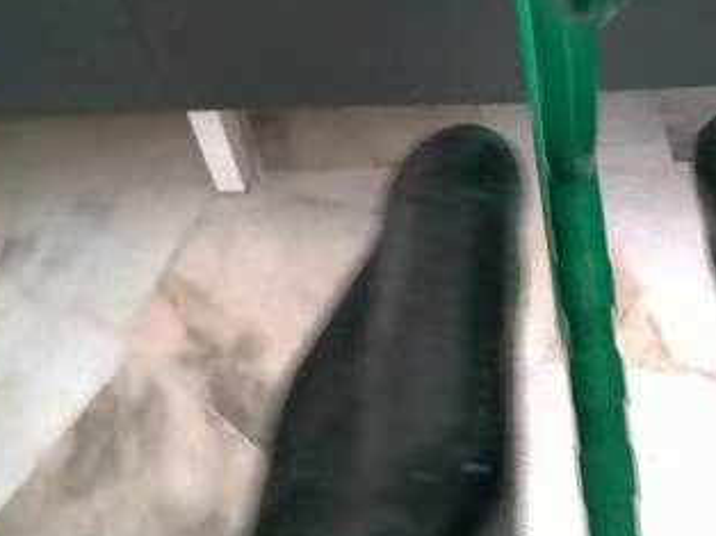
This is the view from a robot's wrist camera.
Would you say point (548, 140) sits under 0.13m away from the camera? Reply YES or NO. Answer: YES
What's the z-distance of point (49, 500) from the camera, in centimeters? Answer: 95.4
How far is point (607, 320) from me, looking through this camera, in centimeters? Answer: 9.4
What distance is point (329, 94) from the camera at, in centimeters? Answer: 90.0
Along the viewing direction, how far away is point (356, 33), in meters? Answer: 0.835
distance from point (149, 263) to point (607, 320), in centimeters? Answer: 104.4
